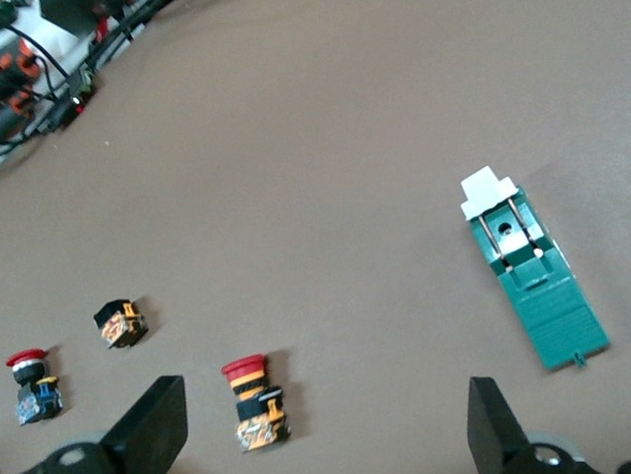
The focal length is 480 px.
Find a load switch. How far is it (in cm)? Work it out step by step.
Location: (535, 272)
Endpoints: (477, 170), (582, 362)
Size in the image = sqrt((582 - 477)^2 + (362 - 170)^2) = 219 px
Physical size: about 14.1 cm
Distance = focal length * physical size / size in the image = 480 * 14.1 / 219 = 30.9 cm
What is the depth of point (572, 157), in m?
0.345
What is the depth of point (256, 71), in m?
0.492
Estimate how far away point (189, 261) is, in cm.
49.2
